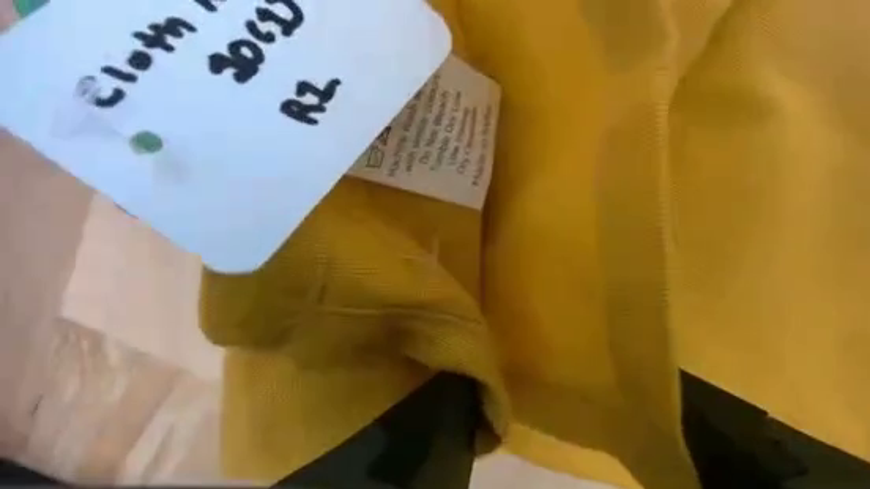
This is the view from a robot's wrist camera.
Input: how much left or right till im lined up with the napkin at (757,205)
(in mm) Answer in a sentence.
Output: Compared with the fingertips, the napkin at (757,205) sits off to the side by 54 mm to the right.
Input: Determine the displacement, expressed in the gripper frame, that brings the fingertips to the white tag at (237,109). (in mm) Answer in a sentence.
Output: Reaching the white tag at (237,109) means the fingers travel 46 mm to the left, 55 mm up and 25 mm back.
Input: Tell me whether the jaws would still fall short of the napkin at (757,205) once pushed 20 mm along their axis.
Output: Yep.
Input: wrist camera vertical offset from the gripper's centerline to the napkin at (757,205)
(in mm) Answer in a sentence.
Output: The gripper's vertical error to the napkin at (757,205), expressed in its own frame, is 31 mm up.
